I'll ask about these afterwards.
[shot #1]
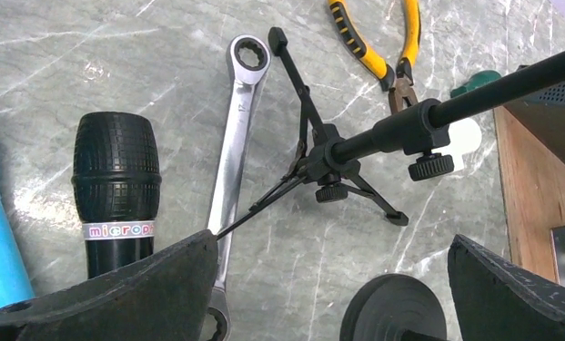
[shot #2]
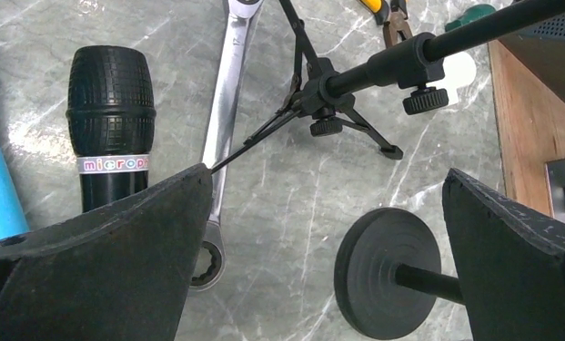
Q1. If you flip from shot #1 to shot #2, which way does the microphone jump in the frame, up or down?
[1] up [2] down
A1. [1] up

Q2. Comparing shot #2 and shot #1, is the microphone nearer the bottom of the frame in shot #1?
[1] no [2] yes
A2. [2] yes

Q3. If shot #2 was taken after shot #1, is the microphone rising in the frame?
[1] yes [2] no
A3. [1] yes

